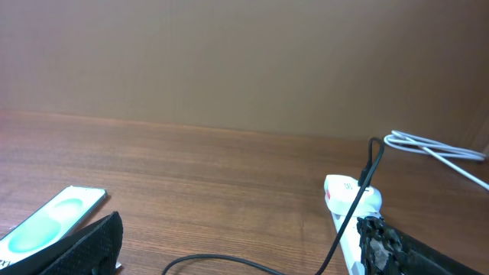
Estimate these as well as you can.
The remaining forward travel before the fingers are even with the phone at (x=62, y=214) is 7.4in.
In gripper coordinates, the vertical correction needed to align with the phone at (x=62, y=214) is 6.5in down.
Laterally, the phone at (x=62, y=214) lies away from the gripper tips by 9.7in to the left.
